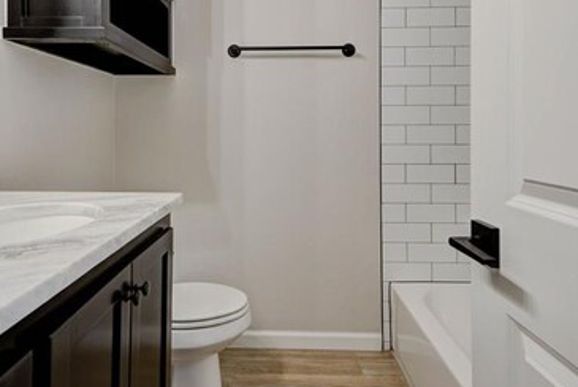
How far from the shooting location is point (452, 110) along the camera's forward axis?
245cm

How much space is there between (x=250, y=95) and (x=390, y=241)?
982 millimetres

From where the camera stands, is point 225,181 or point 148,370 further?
point 225,181

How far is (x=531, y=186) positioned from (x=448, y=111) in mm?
1796

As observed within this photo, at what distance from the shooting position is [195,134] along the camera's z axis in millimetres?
2457

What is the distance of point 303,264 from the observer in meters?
2.54

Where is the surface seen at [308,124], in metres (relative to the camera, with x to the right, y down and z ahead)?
(0.09, -0.34, 2.45)

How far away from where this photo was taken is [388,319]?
2.54m

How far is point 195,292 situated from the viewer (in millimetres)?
2138

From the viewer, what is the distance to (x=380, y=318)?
2544mm

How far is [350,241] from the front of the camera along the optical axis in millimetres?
2529

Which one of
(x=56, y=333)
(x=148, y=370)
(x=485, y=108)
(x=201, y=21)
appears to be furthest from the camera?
(x=201, y=21)

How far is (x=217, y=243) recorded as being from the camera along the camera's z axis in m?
2.52

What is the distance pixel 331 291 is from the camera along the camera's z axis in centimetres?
255

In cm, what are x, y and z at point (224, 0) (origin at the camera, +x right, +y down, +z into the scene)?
(-32, -94, 238)

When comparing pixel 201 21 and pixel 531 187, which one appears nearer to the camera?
pixel 531 187

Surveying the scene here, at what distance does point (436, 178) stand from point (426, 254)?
37 centimetres

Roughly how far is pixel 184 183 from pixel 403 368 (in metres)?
1.30

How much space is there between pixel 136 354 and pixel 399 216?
1.68 m

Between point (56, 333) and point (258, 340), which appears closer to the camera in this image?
point (56, 333)

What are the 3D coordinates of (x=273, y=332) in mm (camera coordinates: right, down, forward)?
(-81, 666, 2561)

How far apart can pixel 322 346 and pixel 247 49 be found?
4.84 ft

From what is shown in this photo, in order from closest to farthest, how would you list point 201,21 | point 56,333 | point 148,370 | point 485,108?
point 56,333
point 485,108
point 148,370
point 201,21
